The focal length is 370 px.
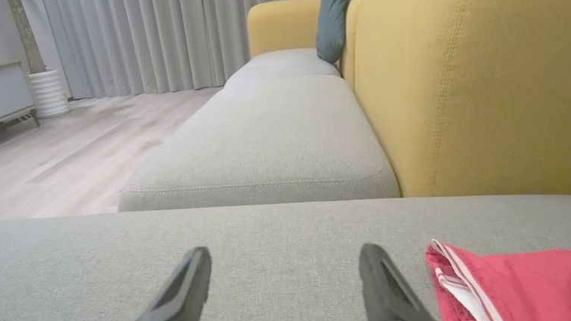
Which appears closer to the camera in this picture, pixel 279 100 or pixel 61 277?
pixel 61 277

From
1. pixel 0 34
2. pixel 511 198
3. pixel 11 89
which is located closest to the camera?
pixel 511 198

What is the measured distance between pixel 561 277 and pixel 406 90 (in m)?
0.485

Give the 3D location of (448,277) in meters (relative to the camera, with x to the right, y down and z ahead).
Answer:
(0.138, 0.098, 0.302)

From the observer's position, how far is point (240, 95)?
1.351 m

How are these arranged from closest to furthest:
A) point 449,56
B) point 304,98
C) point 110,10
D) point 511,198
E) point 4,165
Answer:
point 511,198 → point 449,56 → point 304,98 → point 4,165 → point 110,10

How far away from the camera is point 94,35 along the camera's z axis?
12.606 ft

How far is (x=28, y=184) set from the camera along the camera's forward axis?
177.1 cm

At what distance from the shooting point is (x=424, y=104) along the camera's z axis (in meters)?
0.616

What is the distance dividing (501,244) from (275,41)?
2.701m

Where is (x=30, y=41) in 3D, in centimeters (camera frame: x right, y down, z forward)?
(-210.8, -97.6, 319.2)

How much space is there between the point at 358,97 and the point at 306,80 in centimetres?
22.6

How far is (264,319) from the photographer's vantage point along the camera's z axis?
0.294 m

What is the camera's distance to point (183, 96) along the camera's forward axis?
141.54 inches

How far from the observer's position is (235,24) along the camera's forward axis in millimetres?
3759

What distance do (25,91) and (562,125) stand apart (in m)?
3.375

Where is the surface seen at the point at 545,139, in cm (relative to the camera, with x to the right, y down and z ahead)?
(38.9, -3.1, 56.6)

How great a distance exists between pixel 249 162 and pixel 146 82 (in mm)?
3578

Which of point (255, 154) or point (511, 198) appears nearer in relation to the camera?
point (511, 198)

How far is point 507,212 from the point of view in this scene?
1.461 ft

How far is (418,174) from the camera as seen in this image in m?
0.654

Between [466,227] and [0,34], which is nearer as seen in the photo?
[466,227]

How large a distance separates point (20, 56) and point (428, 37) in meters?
3.715
